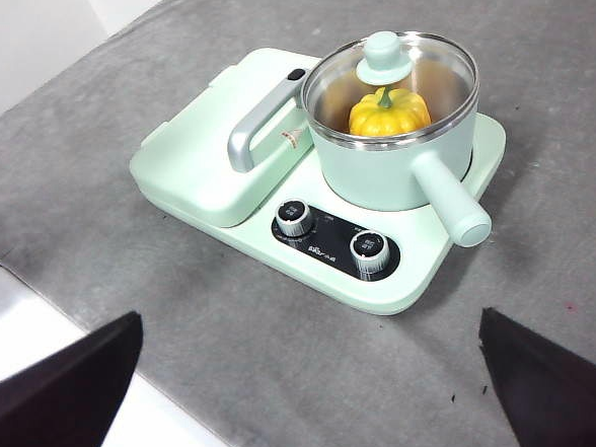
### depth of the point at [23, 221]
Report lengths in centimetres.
The point at [23, 221] sits about 63.3 cm away.

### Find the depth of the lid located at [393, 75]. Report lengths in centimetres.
38.0 cm, roughly.

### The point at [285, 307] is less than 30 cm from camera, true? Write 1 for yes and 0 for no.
0

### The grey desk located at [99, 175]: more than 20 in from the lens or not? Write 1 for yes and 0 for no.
1

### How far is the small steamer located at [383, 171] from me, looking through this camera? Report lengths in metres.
Somewhere near 0.391 m.

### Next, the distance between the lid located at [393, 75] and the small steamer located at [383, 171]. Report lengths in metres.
0.081 m or so.

